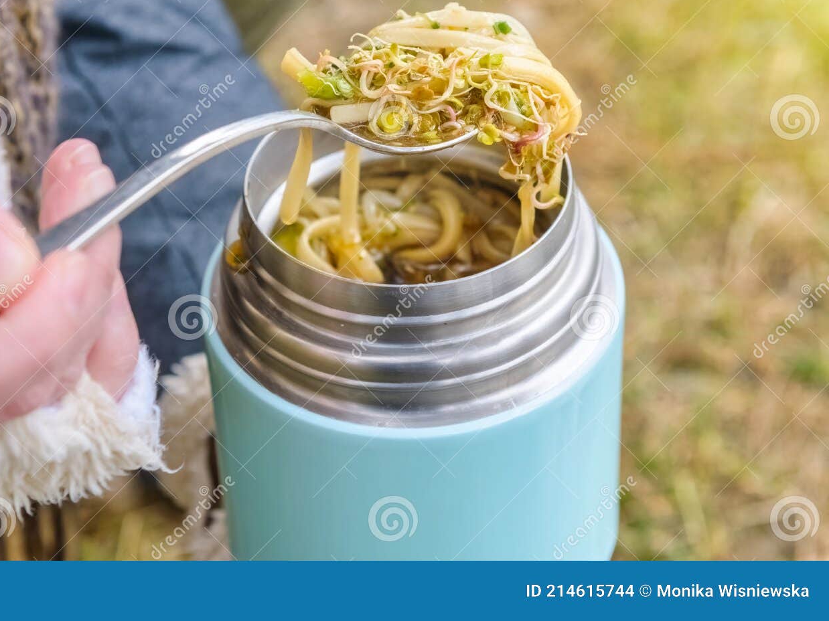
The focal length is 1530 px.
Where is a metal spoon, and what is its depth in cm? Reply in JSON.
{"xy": [124, 201], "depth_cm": 33.1}
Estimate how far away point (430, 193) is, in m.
0.424
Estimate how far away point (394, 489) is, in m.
0.372
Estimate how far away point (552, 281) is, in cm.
37.0
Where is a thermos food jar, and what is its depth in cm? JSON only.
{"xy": [418, 392], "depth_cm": 36.3}
